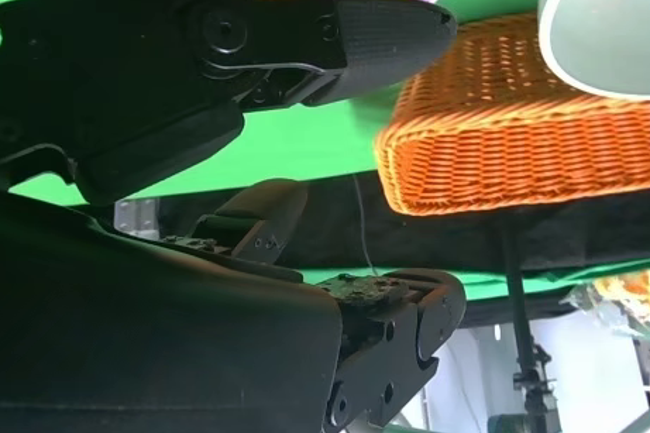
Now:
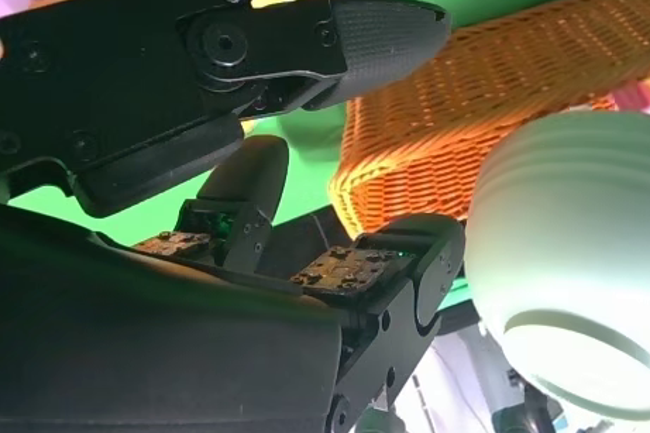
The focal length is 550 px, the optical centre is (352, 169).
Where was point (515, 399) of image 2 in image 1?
[515, 403]
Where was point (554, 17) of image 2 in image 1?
hidden
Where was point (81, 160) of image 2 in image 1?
on the gripper
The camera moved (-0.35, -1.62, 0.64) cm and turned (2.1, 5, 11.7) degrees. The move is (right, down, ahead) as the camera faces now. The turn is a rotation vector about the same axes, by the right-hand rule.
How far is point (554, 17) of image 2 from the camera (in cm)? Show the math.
Match in image 1: hidden, so can't triangulate
Estimated depth ≈ 35.4 cm
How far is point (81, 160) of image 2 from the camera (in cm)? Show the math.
Match in image 1: it moves with the camera, so can't triangulate
Estimated depth ≈ 6.9 cm
